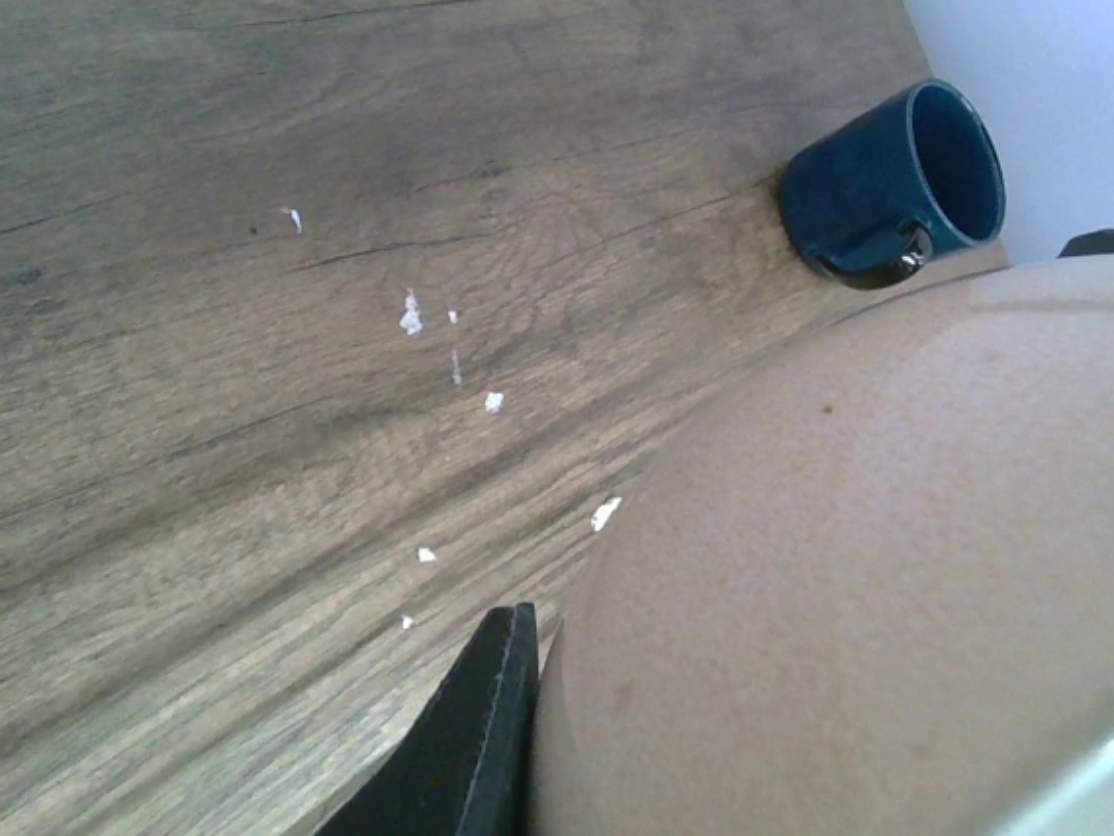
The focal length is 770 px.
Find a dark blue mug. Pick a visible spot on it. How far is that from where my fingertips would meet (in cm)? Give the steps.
Where the fingertips would meet: at (584, 652), depth ≈ 9.5 cm
Dark blue mug: at (899, 188), depth ≈ 37.1 cm
Forward = object depth - fingertip depth = 37.1 - 9.5 = 27.6 cm
Right of the fingertips ≈ 15.5 cm
Down from the fingertips ≈ -12.4 cm
Straight-line distance = √(forward² + right² + down²) = √(27.6² + 15.5² + (-12.4)²) = 34.0 cm
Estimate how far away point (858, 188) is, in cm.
38.8
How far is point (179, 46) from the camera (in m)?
0.253
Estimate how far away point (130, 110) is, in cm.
24.0
